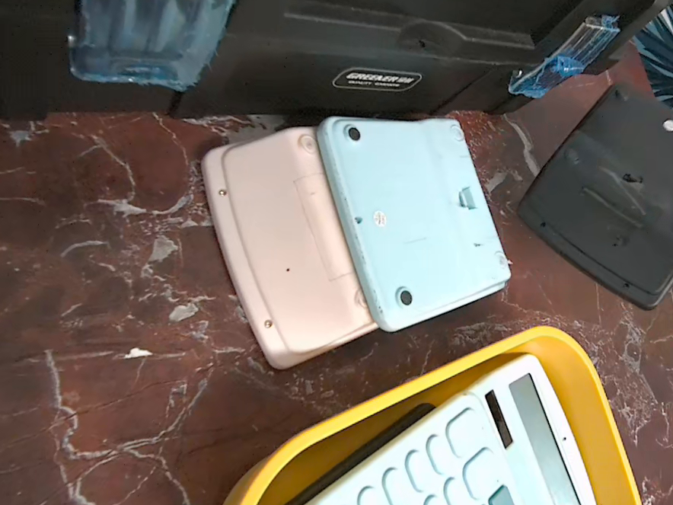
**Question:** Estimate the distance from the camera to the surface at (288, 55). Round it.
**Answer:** Maybe 25 centimeters.

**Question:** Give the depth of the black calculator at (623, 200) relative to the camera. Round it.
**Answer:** Around 34 centimeters.

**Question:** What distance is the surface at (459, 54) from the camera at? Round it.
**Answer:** 28 centimeters, roughly.

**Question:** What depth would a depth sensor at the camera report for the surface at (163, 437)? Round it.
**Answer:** 26 centimeters.

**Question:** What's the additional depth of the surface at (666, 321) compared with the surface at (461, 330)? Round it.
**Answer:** Just about 12 centimeters.

